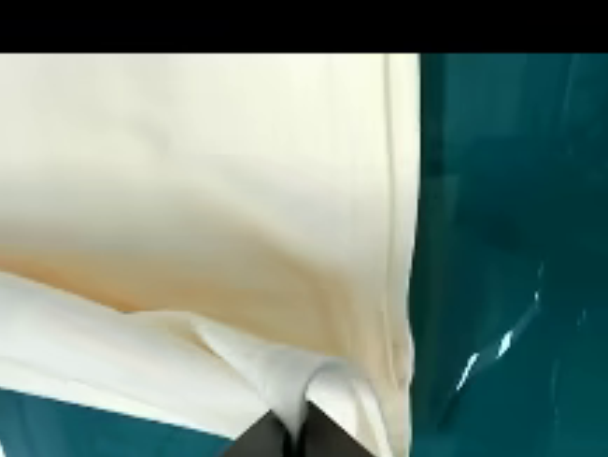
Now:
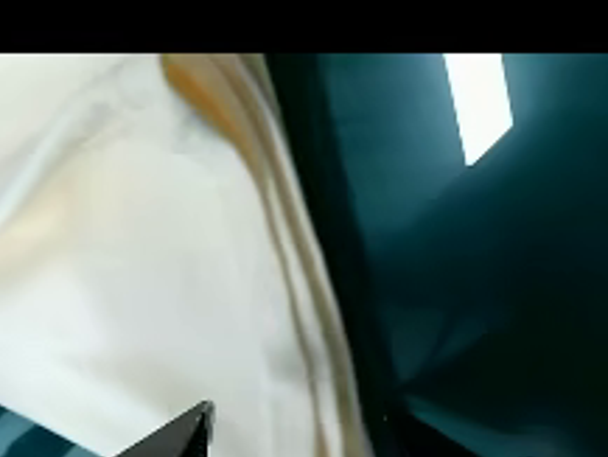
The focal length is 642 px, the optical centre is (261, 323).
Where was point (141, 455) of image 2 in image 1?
on the gripper
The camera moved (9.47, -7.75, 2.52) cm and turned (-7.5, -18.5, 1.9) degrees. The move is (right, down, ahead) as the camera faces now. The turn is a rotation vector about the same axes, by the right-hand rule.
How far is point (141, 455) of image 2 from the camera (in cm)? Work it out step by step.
In image 1: it moves with the camera, so can't triangulate
Depth ≈ 13.0 cm
